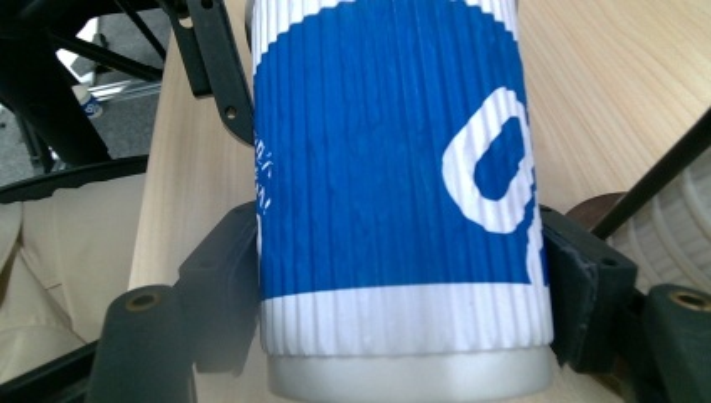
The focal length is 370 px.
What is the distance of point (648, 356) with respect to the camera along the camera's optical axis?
64 mm

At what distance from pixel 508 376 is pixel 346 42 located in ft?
0.224

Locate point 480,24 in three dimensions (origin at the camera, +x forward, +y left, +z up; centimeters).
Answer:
(7.2, -2.5, 3.5)

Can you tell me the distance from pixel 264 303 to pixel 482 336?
43 millimetres

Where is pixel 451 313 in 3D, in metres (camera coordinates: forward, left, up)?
(0.063, -0.017, -0.019)

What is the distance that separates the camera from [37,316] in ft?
0.902

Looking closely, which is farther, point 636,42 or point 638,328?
point 636,42

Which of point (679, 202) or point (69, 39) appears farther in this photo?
point (69, 39)

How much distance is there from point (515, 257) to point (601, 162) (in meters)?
0.196

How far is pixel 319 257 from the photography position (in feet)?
0.223

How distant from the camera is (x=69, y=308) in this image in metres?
0.292

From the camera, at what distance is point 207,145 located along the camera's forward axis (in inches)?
9.93

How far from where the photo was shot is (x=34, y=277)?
0.292m

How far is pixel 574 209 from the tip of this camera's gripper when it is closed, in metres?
0.136

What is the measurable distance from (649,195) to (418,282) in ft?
0.337

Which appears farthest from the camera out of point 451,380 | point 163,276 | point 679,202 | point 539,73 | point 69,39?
point 69,39

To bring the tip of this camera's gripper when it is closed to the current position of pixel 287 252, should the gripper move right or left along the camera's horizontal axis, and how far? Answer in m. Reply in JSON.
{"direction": "left", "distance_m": 0.022}

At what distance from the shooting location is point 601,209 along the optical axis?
19.3 centimetres

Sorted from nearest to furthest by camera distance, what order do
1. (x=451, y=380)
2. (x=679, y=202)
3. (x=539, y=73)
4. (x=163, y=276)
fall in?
(x=451, y=380)
(x=679, y=202)
(x=163, y=276)
(x=539, y=73)

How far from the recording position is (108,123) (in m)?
1.214

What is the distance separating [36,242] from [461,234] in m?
0.379

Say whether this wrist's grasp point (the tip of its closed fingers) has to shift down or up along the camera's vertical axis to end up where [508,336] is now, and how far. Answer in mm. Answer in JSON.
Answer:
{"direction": "down", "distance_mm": 18}

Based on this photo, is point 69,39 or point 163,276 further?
point 69,39

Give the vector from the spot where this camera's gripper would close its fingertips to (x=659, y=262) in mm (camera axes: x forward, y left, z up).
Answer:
(9, -94, -14)

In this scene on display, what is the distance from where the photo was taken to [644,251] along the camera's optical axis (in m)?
0.127

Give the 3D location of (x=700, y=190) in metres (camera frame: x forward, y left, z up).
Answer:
(0.104, -0.100, 0.003)
